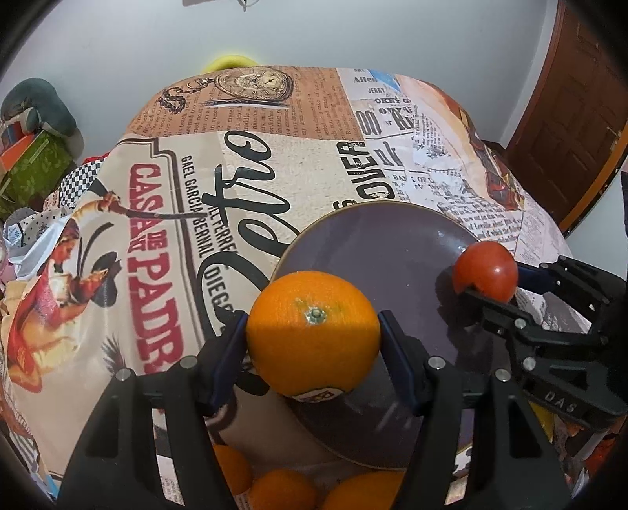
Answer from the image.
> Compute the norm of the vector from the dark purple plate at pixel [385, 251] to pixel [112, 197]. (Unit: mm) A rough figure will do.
approximately 261 millimetres
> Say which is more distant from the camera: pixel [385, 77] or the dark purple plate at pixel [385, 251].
pixel [385, 77]
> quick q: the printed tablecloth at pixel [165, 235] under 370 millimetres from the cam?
yes
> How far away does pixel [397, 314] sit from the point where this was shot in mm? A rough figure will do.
approximately 156 millimetres
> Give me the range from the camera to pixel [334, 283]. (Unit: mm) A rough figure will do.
approximately 103 millimetres
